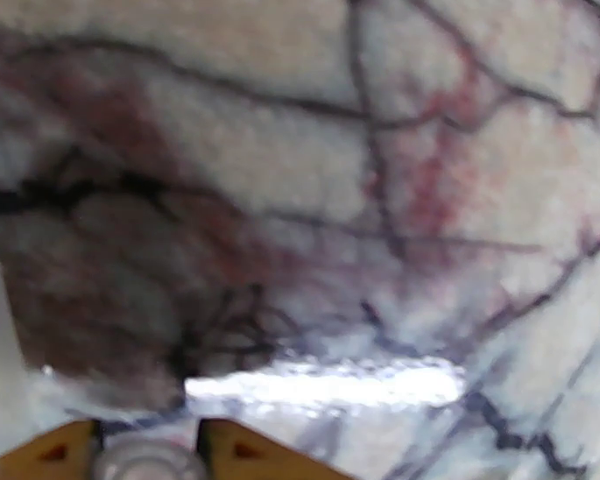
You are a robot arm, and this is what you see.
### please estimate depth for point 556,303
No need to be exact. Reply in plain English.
Point 556,303 sits 0.12 m from the camera.

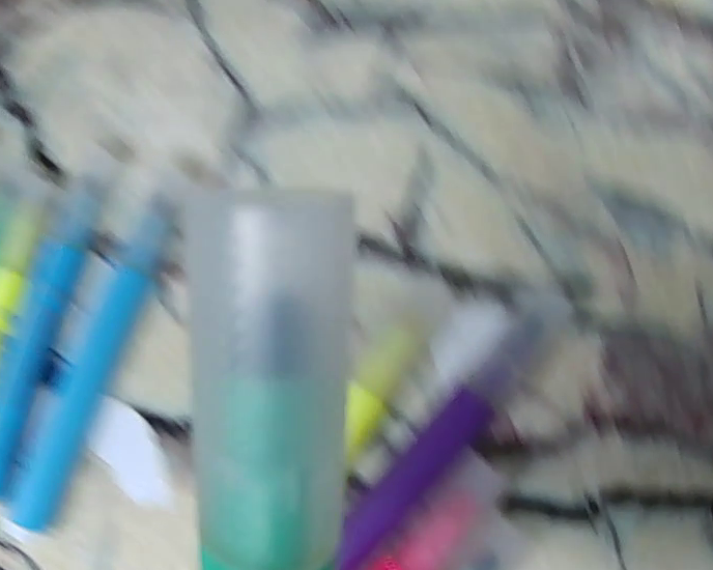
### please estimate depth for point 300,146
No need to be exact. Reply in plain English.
Point 300,146 sits 0.22 m from the camera.

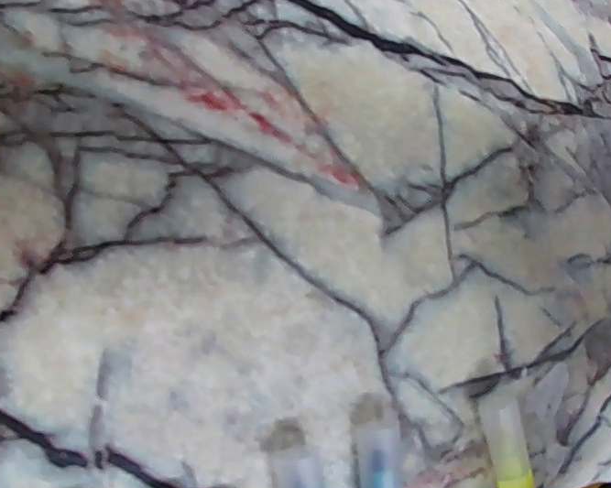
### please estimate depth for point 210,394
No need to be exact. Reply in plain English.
Point 210,394 sits 0.18 m from the camera.

